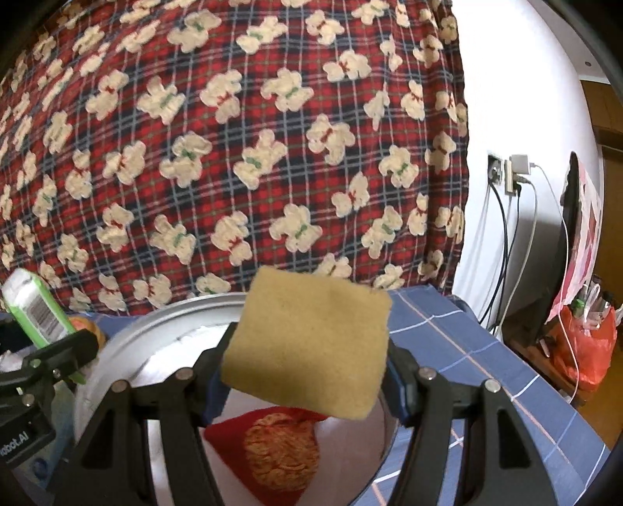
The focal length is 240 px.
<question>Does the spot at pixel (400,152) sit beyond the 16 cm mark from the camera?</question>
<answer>Yes.</answer>
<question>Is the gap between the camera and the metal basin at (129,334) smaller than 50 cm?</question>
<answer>Yes.</answer>
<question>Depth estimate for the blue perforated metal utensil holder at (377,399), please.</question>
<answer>Blue perforated metal utensil holder not found.</answer>
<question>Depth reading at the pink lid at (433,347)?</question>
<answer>No pink lid visible.</answer>
